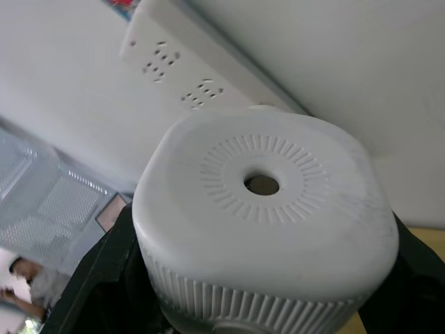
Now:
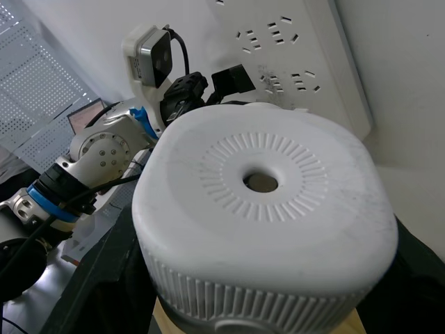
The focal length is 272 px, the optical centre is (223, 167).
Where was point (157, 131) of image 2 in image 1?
hidden
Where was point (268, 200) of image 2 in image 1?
moved
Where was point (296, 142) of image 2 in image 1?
moved
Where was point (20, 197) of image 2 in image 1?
hidden
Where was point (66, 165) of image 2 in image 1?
hidden
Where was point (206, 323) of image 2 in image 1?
on the gripper
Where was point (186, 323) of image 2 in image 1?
on the gripper
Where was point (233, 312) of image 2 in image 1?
on the gripper
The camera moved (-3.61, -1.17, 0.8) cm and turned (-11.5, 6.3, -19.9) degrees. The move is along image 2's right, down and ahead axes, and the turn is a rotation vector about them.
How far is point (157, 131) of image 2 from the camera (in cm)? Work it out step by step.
Same point in image 1: hidden, so can't triangulate
Estimated depth ≈ 26.5 cm
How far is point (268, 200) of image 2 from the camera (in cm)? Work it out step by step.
Same point in image 1: it moved, so can't triangulate
Estimated depth ≈ 6.3 cm
